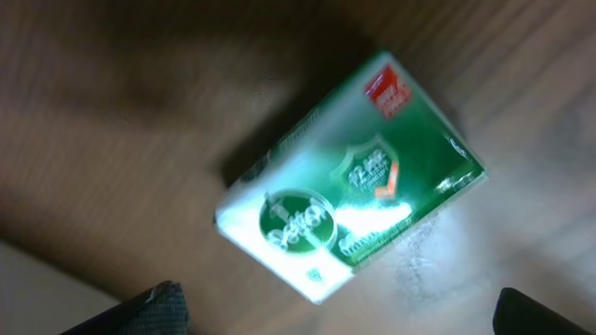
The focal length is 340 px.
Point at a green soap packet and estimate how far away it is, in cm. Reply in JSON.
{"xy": [373, 160], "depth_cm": 11.0}
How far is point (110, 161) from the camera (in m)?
0.145
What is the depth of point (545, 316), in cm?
7.4
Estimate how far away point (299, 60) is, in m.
0.127
